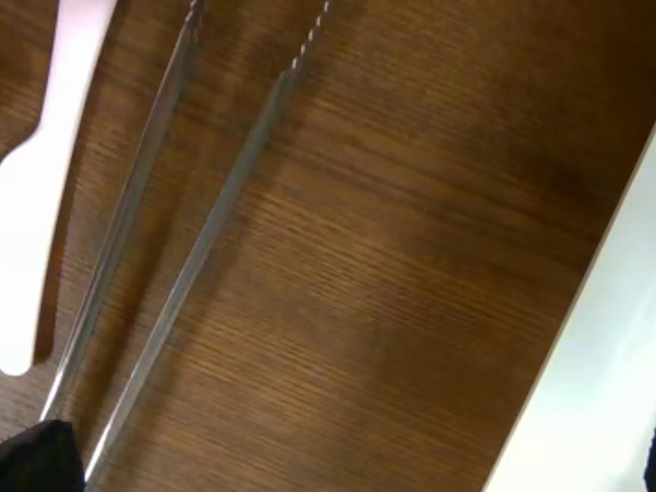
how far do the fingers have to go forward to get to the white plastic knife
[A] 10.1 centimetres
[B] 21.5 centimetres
[A] 10.1 centimetres
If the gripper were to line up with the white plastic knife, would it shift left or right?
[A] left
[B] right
[A] left
